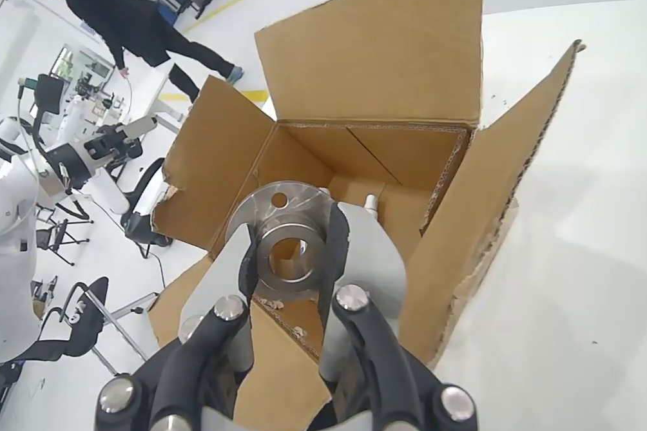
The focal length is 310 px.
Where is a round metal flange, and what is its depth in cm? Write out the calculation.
Position in the image: (283, 210)
Endpoints: (268, 299), (284, 181)
Size in pixels = √((284 - 268)² + (299 - 181)²) = 119 px
Real size ≈ 5.2 cm
Depth = focal length · real size / size in pixels = 310 · 5.2 / 119 = 13.5 cm
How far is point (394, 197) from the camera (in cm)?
45.8
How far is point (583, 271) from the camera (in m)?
0.279
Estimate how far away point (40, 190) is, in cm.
39.8
